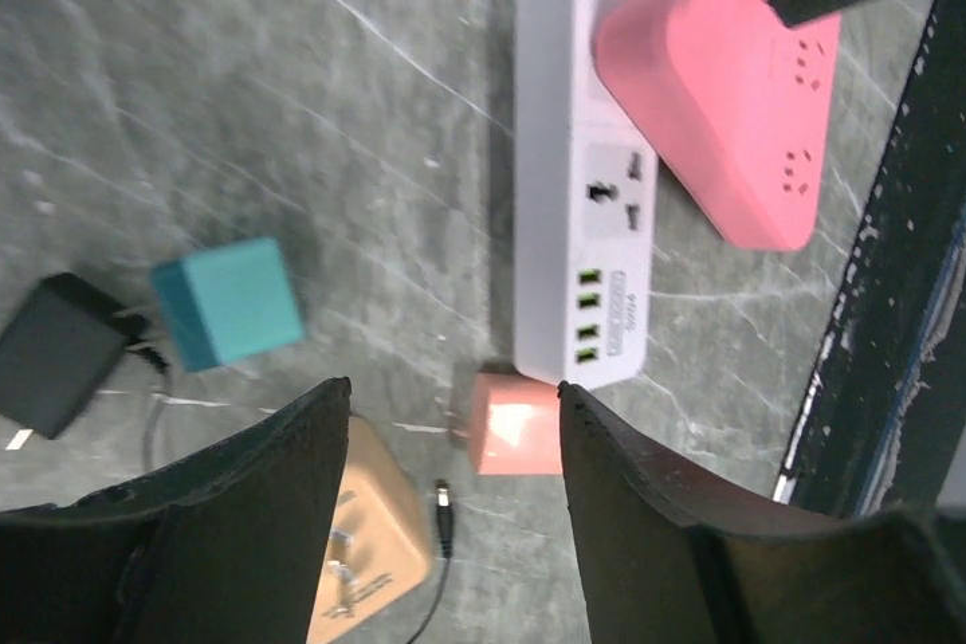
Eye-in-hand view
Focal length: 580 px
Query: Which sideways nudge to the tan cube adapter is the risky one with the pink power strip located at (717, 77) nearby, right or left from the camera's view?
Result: Right
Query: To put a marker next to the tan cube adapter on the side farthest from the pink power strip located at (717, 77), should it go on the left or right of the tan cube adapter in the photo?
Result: Left
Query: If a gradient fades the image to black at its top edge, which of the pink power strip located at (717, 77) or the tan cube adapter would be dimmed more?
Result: The pink power strip
